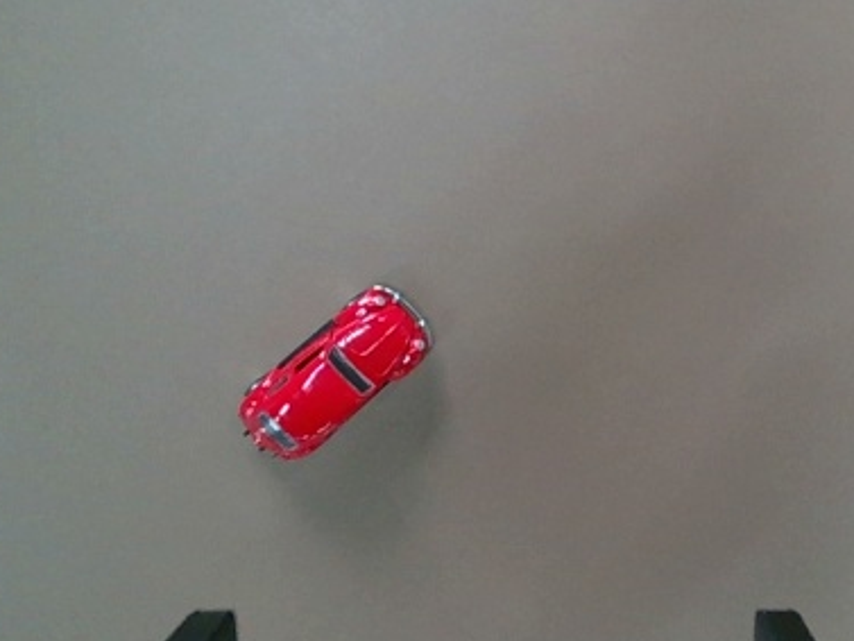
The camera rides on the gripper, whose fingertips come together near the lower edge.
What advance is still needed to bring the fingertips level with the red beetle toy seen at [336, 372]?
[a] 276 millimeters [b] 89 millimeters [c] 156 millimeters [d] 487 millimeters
a
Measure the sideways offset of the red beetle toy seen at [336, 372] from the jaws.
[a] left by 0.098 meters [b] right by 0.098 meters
a
